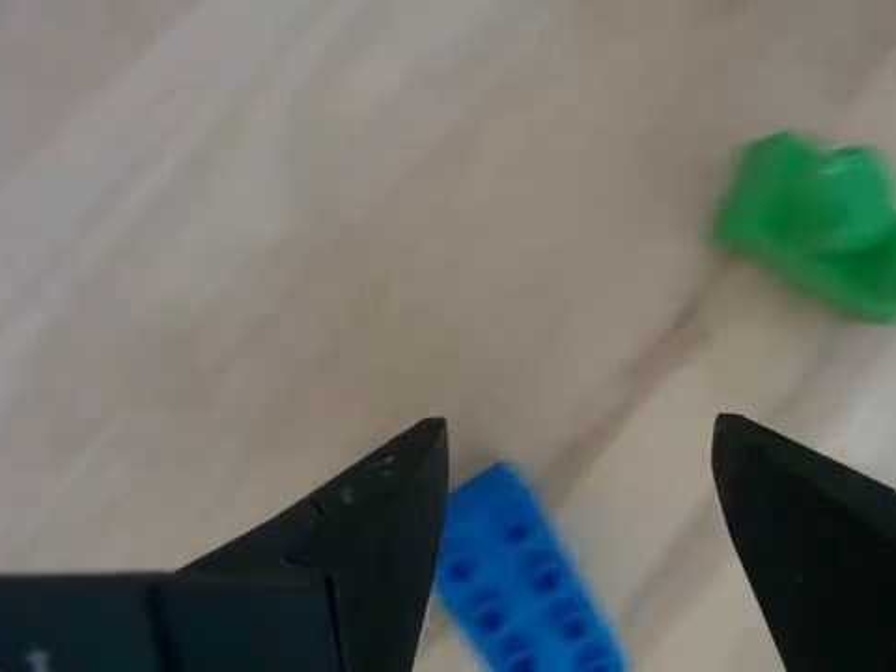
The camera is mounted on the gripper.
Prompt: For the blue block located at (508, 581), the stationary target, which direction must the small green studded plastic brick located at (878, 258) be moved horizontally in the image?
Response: Left

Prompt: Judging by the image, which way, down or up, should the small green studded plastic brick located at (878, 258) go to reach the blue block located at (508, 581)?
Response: Down

